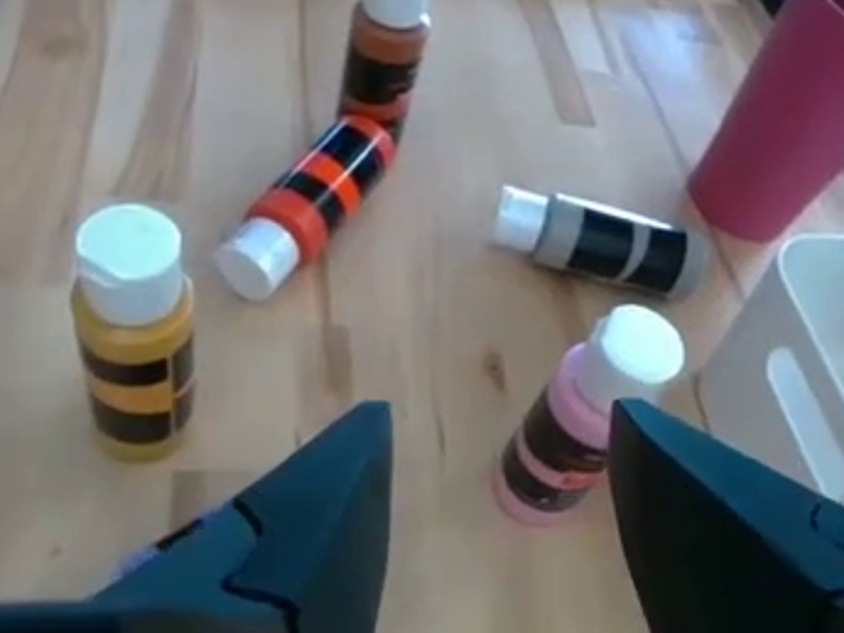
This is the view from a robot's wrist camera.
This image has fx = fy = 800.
**Cutting the print down the middle and keeping only the left piece, would you still have most of the mustard bottle located at (133, 303)? Format: JSON**
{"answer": "yes"}

**In a horizontally flipped copy of this photo, which side of the pink bottle located at (624, 364) would the mustard bottle located at (133, 303) be on: right or left? Format: JSON**
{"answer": "right"}

